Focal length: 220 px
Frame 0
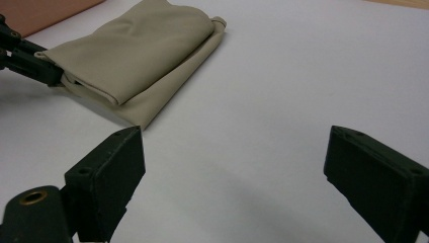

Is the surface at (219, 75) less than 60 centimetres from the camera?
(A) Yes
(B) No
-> (A)
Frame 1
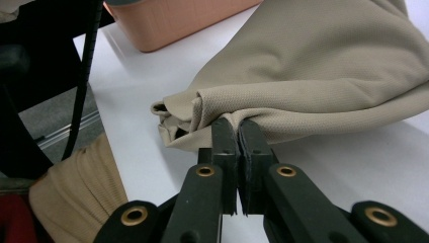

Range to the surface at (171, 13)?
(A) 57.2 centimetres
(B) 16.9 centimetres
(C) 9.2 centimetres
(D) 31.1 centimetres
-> (D)
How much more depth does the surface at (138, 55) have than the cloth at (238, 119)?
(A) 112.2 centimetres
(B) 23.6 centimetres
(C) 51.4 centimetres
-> (B)
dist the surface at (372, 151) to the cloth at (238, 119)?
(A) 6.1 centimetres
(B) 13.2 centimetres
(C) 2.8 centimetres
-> (B)
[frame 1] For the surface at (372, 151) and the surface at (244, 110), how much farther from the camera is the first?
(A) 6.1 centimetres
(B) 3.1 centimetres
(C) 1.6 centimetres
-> (A)
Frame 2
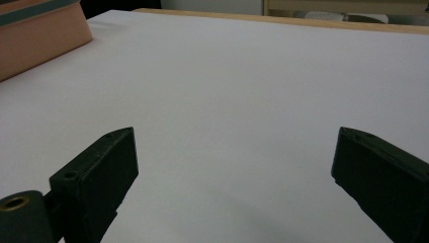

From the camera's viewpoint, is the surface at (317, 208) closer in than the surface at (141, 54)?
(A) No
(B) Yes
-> (B)
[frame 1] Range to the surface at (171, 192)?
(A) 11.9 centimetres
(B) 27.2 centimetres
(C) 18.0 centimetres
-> (C)
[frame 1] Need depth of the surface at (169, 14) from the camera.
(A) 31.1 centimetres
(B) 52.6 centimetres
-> (A)
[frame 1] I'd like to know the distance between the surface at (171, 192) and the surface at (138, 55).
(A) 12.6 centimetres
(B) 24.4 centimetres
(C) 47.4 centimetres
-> (B)
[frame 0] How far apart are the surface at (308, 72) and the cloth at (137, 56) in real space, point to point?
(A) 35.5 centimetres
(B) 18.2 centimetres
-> (B)
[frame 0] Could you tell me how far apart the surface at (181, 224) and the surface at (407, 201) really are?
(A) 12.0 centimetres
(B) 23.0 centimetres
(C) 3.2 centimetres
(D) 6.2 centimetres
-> (A)
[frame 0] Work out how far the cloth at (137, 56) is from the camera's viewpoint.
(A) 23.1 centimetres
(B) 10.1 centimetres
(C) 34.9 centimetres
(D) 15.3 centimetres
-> (A)
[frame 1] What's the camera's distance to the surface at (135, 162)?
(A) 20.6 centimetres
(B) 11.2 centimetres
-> (A)
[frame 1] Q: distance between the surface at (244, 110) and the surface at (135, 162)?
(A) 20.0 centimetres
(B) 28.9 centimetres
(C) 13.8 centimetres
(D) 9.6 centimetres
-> (C)
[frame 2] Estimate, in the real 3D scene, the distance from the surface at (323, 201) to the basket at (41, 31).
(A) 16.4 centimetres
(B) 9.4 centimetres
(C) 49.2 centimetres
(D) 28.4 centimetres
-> (C)
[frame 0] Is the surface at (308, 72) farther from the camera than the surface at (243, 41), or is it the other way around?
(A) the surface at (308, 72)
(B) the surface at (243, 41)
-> (B)
